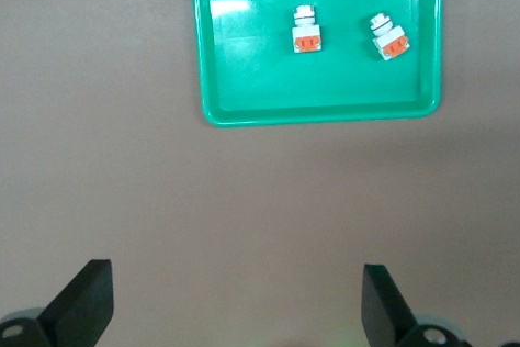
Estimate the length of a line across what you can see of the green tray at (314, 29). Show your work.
Physical size ≈ 33.4 cm
Endpoints: (197, 39), (440, 20)
Size in the image = √((440 − 197)² + (39 − 20)²) = 244 px
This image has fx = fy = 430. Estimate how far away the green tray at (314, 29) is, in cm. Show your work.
Depth = focal length × physical size ÷ size in the image = 430 × 33.4 ÷ 244 = 58.9 cm
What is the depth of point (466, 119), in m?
0.624
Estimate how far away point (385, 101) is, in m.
0.624
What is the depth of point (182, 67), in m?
0.628
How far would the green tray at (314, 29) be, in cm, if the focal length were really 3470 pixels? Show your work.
Depth = focal length × physical size ÷ size in the image = 3470 × 33.4 ÷ 244 = 475.0 cm
